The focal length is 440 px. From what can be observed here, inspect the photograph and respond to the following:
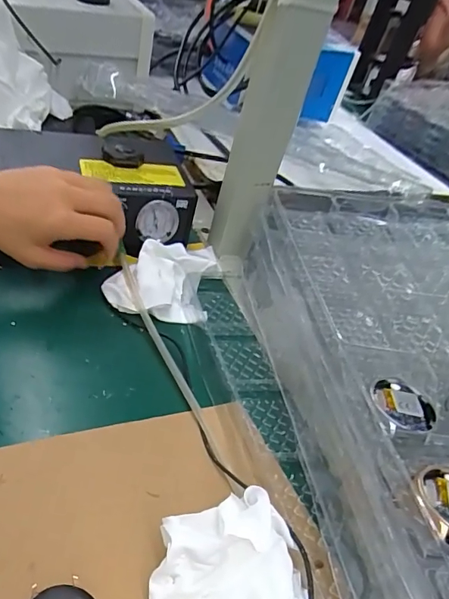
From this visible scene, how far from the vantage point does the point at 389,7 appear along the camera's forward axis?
1174 mm

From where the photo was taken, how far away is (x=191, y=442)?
0.304m

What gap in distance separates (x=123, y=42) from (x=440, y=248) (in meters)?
0.545

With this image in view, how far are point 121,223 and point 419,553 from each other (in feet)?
1.094

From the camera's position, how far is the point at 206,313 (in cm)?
43.4

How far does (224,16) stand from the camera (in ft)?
3.008

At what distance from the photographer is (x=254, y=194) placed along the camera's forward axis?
503 mm

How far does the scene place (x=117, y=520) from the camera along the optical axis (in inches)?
9.44

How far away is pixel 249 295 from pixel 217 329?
0.059m

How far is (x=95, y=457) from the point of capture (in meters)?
0.270

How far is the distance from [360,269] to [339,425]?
175 mm

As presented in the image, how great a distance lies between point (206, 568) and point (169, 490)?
7.8cm

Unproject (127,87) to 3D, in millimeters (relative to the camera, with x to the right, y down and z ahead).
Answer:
(-111, -203, 522)

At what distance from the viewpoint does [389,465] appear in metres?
0.258

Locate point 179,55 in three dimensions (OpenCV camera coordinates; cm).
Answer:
(-10.7, -41.8, 97.4)

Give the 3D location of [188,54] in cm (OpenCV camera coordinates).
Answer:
(-8.9, -41.5, 96.7)

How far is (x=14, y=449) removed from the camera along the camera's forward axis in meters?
0.257

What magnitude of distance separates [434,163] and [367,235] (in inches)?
20.39
